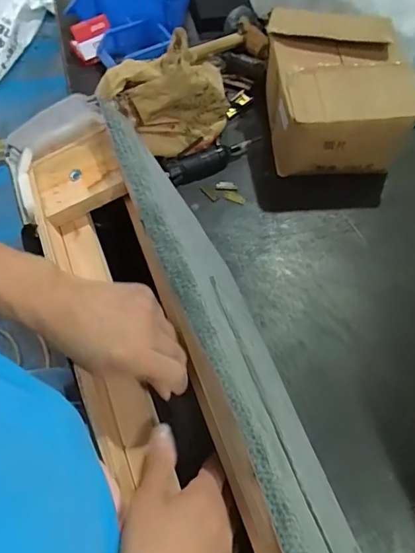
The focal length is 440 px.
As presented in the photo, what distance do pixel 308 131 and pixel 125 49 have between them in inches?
23.13

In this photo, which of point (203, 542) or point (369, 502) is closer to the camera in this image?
point (203, 542)

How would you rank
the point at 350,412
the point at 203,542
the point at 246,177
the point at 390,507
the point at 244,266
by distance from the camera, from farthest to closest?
1. the point at 246,177
2. the point at 244,266
3. the point at 350,412
4. the point at 390,507
5. the point at 203,542

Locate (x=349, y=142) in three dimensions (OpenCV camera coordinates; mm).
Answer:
(300, -284, 936)

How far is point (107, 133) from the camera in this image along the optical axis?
0.49 m

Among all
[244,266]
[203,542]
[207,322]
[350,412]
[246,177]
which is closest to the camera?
[203,542]

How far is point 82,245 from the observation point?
48.2cm

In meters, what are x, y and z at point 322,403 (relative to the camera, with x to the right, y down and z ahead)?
(0.226, 0.250, 0.873)

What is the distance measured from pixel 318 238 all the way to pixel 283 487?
29.10 inches

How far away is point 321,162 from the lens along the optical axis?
989 millimetres

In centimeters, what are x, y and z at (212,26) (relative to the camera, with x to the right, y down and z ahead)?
(1.4, -72.5, 128.5)

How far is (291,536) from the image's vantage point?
30.0 centimetres

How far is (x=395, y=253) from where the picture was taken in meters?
0.99

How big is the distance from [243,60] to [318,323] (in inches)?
28.71

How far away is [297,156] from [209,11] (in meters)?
0.60

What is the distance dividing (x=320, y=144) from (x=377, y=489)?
683 mm

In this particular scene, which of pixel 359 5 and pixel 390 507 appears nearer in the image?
pixel 390 507

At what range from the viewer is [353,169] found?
102.5 centimetres

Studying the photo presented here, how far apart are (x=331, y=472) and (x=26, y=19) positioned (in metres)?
1.97

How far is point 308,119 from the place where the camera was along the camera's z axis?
36.06 inches

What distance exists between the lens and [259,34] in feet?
3.93

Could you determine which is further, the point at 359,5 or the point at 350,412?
the point at 359,5

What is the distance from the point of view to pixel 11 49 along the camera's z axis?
5.740 feet
